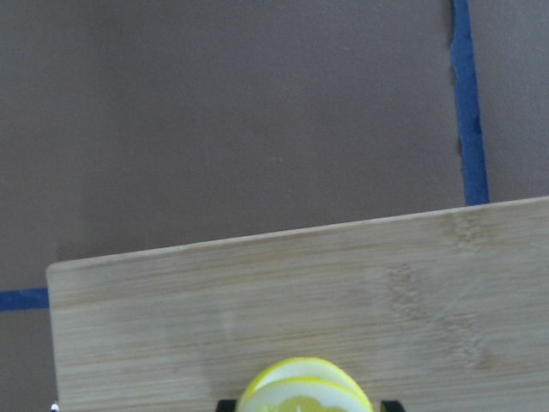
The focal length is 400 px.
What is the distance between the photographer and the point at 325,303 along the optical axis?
169 mm

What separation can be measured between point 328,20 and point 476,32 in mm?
69

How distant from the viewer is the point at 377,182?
0.18 m

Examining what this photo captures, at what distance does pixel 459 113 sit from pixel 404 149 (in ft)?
0.10

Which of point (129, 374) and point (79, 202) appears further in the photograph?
point (79, 202)

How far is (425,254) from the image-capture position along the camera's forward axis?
0.546 feet

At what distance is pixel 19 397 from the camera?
19.6 centimetres

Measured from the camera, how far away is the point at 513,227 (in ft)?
0.54

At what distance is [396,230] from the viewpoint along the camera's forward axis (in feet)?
0.55

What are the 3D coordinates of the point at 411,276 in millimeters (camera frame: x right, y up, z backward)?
(57, -30, -166)

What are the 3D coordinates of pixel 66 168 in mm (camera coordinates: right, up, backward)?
(-106, 18, -201)

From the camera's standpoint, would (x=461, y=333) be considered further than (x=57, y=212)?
No

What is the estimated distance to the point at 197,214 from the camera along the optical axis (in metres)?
0.19

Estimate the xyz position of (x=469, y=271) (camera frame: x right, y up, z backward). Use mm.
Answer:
(81, -28, -165)

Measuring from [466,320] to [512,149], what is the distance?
8.0 centimetres

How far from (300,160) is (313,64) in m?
0.05

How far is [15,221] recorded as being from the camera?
202 millimetres

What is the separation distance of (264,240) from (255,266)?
1.2cm

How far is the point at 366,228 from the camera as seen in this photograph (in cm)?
16.9

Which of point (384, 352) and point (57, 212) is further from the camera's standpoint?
point (57, 212)

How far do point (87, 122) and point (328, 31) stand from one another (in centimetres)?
12.8
